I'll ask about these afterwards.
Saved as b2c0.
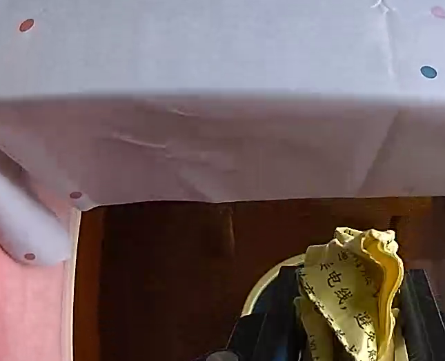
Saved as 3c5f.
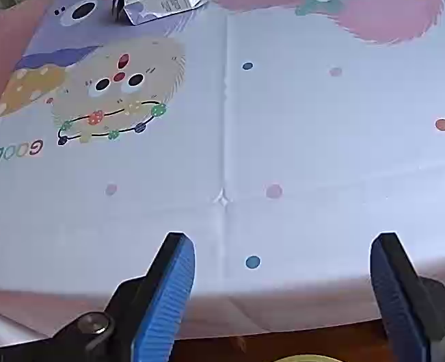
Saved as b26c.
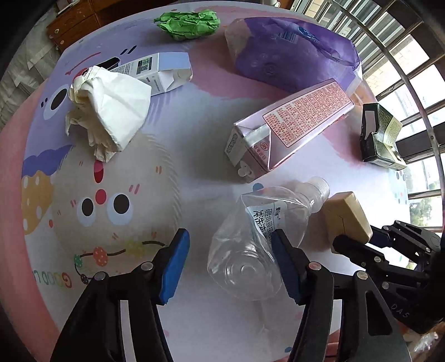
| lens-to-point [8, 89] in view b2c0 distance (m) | 0.266 |
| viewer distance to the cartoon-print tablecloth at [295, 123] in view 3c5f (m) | 0.365 |
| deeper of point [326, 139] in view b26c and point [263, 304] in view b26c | point [326, 139] in view b26c |
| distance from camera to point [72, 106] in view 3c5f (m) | 0.474 |
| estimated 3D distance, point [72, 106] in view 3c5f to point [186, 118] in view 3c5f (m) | 0.161 |
